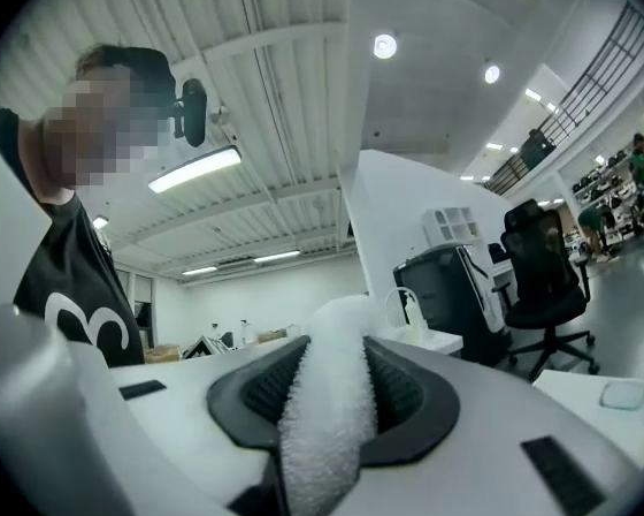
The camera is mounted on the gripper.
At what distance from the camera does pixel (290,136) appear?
1.71 m
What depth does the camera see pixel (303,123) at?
1.58 m
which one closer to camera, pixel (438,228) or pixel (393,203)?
Pixel (438,228)
